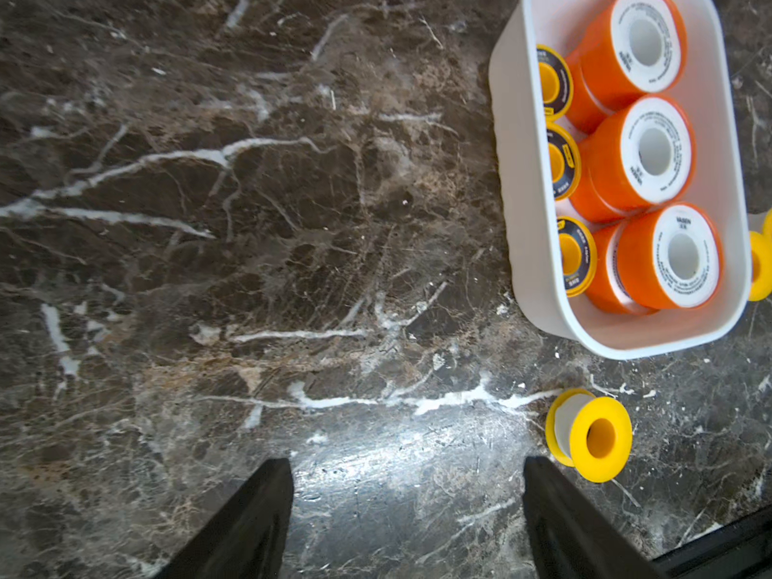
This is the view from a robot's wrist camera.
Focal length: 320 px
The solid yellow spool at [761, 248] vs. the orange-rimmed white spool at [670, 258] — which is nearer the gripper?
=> It's the orange-rimmed white spool.
